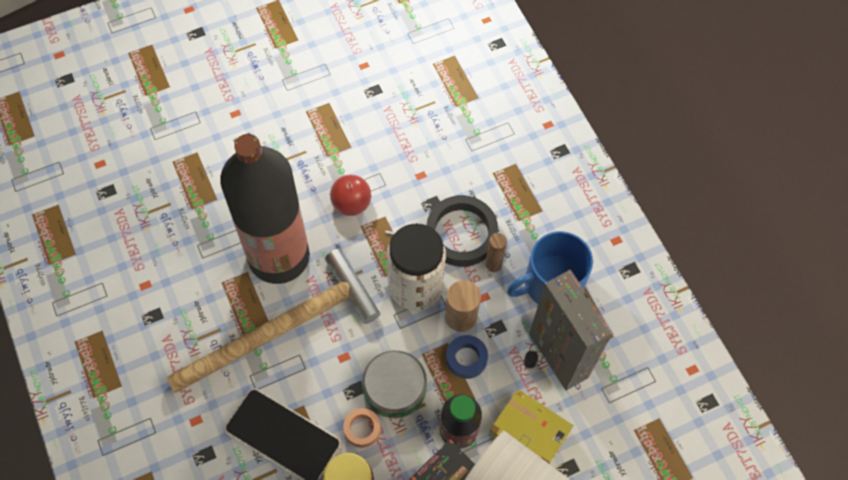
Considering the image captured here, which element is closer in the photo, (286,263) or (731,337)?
(286,263)

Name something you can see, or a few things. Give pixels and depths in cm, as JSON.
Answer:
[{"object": "box", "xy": [569, 330], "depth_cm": 123.6}]

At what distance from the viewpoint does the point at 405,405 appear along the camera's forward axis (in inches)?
52.13

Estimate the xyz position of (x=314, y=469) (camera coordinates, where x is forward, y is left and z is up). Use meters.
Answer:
(1.315, 0.140, -0.294)

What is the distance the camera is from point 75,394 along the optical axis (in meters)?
1.360

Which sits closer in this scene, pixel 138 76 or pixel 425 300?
pixel 425 300

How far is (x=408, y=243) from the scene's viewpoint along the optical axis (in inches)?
51.64

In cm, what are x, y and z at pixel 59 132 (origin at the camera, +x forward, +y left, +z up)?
(152.7, 54.3, 16.0)

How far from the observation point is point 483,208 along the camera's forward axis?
1457 millimetres

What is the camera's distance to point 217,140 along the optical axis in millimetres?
1525

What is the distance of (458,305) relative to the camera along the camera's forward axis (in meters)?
1.336

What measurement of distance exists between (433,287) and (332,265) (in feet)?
0.512

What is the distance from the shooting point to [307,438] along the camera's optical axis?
133.2 centimetres

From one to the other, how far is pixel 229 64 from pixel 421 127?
0.316 meters

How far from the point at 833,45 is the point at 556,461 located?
1835mm

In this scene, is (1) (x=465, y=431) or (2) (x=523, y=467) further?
(1) (x=465, y=431)

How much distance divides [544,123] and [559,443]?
494 mm

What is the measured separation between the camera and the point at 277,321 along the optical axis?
138.0 centimetres
